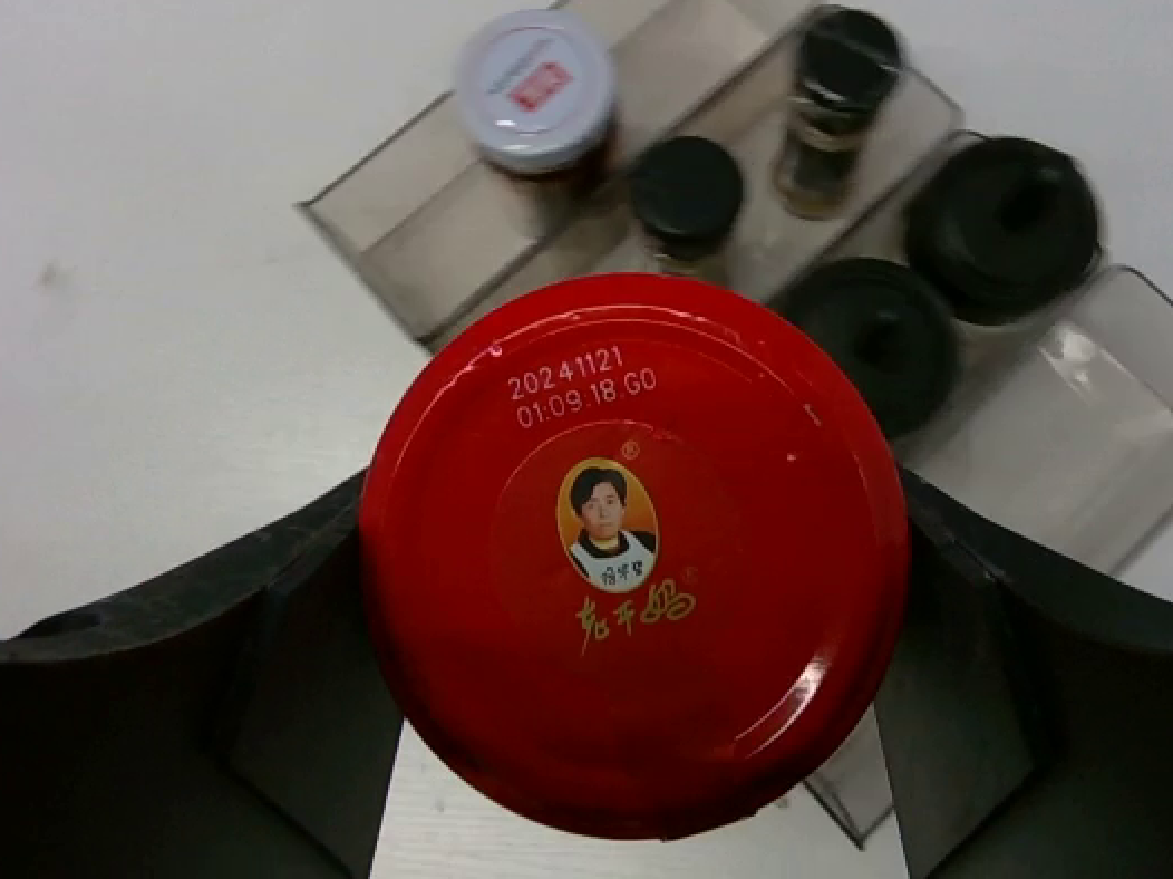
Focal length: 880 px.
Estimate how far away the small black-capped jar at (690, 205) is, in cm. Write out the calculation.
Actual span ≈ 3.8 cm
Endpoints: (628, 192), (737, 216)
Span in pixels = √((737 − 628)² + (216 − 192)²) = 112 px
Distance = focal length × actual span / span in pixels = 880 × 3.8 / 112 = 29.9 cm
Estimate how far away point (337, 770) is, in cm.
10.2
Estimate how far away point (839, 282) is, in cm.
28.5
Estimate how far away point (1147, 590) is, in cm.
36.2
